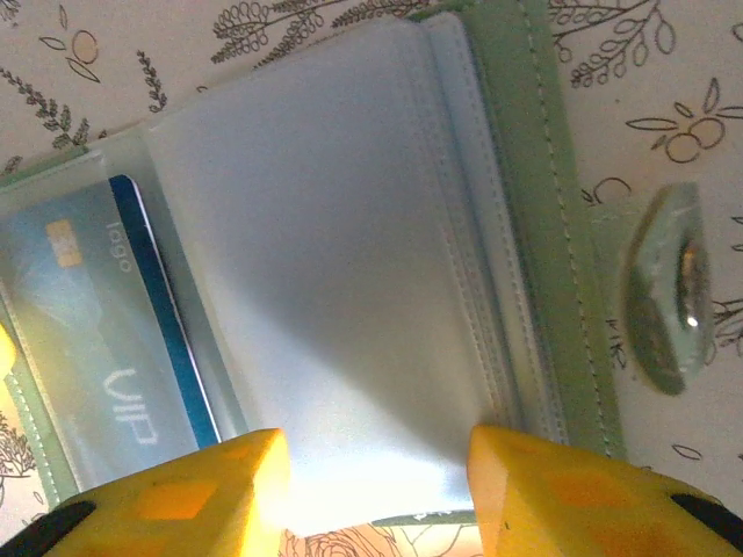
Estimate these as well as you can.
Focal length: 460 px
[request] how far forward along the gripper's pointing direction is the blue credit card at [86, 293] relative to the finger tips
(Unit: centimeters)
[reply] ~3.6 cm
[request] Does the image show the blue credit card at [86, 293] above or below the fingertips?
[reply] above
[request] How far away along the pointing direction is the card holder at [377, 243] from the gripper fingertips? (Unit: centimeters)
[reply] ~1.4 cm
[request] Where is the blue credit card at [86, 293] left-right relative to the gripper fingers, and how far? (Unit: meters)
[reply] left by 0.076 m
